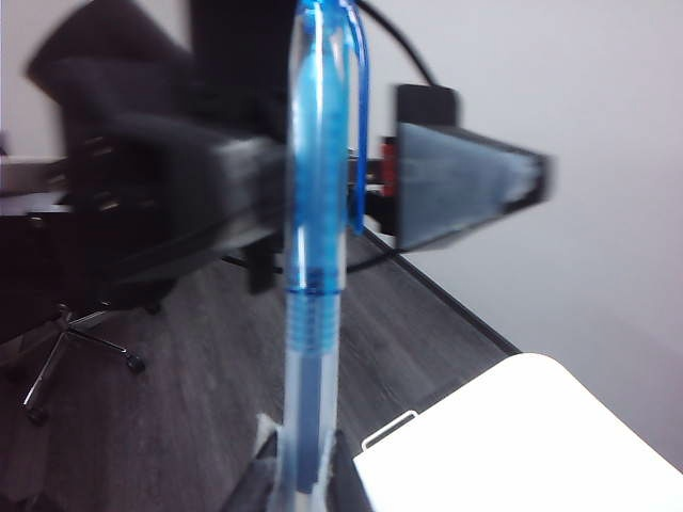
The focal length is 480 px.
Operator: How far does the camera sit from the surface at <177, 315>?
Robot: 2013 millimetres
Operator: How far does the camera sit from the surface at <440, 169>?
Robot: 149 millimetres
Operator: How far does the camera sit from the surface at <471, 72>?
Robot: 1172 millimetres
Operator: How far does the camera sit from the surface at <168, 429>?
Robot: 1499 millimetres
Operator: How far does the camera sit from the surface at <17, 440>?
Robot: 1620 millimetres
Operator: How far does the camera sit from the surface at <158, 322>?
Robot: 2007 millimetres
